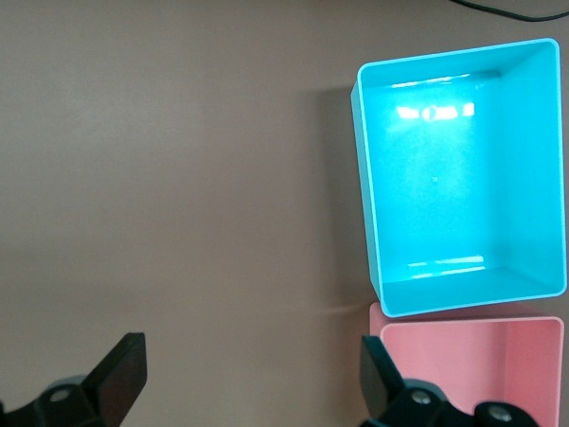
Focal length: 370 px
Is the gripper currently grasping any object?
The gripper does not appear to be grasping anything, as its jaws are open and apart.
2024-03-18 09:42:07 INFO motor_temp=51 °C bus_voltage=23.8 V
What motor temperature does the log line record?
The log line records a motor temperature of 51 °C.
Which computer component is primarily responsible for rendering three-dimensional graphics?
The graphics processing unit
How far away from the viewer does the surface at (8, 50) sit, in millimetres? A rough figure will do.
522
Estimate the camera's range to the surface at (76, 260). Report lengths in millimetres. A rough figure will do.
559
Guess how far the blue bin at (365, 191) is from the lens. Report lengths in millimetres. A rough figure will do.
492
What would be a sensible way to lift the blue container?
Grip it by the rim
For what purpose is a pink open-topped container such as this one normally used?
It is normally used for storing or sorting small items.
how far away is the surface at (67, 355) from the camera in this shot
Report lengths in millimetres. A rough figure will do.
577
